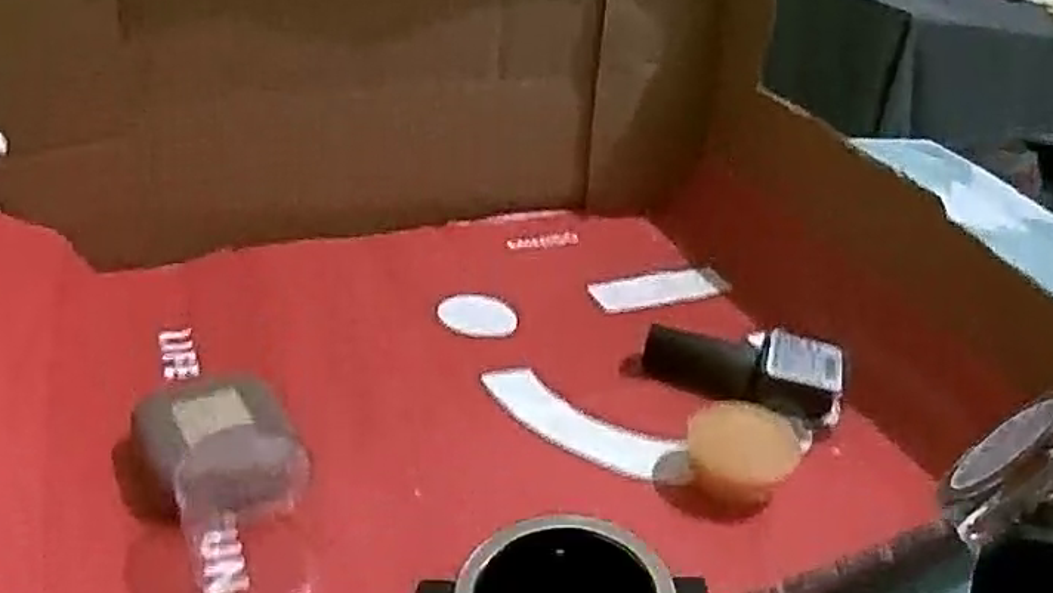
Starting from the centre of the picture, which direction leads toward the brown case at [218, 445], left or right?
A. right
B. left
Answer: B
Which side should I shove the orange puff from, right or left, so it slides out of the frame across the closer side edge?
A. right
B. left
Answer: B
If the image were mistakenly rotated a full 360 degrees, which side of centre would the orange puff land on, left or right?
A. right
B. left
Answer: A
